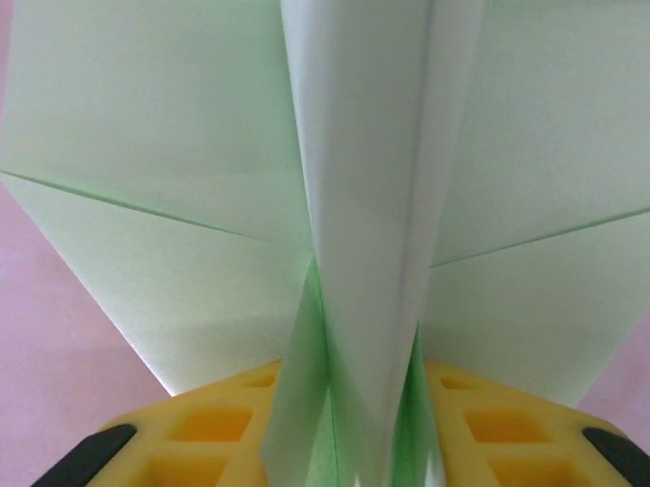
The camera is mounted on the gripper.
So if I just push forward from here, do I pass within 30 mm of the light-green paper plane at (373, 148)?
no
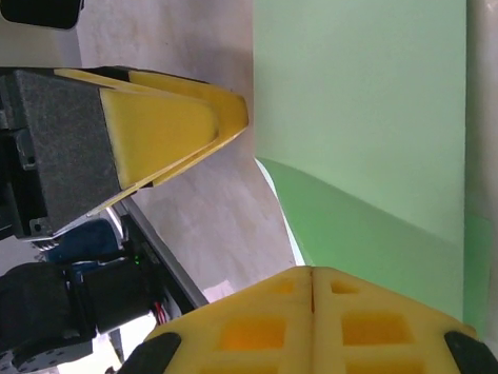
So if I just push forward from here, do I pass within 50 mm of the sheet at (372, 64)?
yes
